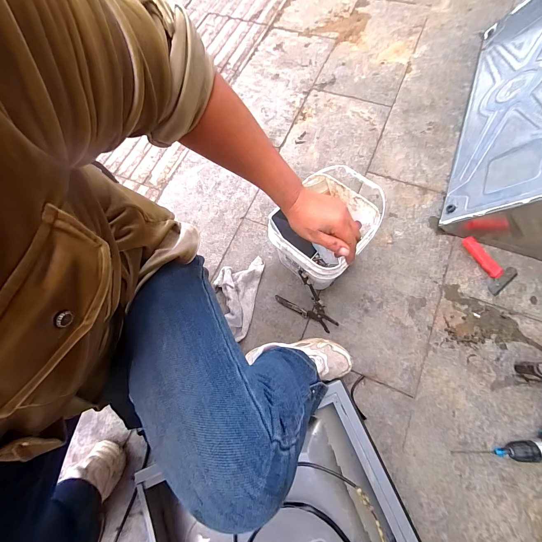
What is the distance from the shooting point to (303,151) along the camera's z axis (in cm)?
95.4

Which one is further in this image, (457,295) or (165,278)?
(457,295)

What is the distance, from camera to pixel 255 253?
0.831 metres

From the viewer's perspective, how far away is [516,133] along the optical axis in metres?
0.764

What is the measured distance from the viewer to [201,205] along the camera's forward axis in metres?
0.897

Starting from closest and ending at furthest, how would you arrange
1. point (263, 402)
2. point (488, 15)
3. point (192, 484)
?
point (192, 484), point (263, 402), point (488, 15)

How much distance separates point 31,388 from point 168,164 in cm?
93.0

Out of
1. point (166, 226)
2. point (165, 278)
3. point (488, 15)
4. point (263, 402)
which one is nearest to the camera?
point (263, 402)

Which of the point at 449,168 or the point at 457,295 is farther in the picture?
the point at 449,168

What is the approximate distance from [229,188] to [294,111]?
39.2cm

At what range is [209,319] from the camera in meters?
0.342

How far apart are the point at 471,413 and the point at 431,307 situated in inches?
10.50

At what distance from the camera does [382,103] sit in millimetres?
1007

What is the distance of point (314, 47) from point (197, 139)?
112.7 centimetres

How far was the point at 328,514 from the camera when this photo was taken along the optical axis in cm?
55.8

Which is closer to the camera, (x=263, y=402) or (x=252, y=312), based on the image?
(x=263, y=402)

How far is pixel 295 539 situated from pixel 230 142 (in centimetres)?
74.3

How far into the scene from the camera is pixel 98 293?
0.581 ft

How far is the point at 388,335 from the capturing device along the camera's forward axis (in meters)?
0.737

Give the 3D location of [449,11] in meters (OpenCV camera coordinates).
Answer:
(0.775, -1.128, 1.202)

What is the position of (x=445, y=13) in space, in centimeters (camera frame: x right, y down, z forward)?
(75.1, -111.0, 119.5)

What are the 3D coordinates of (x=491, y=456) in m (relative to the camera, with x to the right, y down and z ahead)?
(0.515, 0.431, 0.645)

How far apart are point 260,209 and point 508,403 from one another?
831 millimetres
